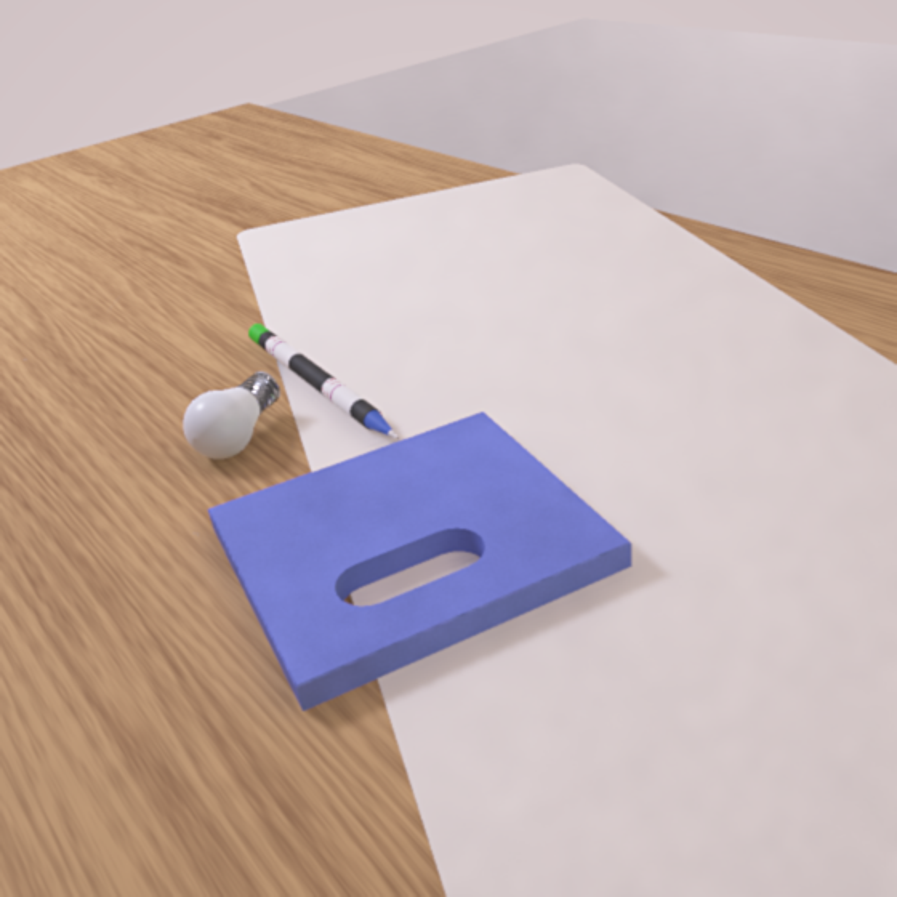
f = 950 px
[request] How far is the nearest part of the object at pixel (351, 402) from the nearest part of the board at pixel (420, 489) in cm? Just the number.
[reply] 0.9
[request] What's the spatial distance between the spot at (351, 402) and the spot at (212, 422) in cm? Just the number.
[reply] 5.3
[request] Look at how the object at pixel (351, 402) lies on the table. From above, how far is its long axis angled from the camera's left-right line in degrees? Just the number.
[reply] 56
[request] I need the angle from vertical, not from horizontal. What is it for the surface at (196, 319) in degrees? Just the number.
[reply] 90
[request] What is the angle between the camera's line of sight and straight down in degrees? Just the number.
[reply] 57
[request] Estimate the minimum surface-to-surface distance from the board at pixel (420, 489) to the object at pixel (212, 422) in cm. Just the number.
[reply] 3.3
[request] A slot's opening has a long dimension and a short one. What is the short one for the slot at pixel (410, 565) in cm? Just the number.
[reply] 1.9
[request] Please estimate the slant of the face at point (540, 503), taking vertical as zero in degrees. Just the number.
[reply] 90
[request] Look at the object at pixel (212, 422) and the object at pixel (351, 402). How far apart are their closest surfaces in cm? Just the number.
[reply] 1.7
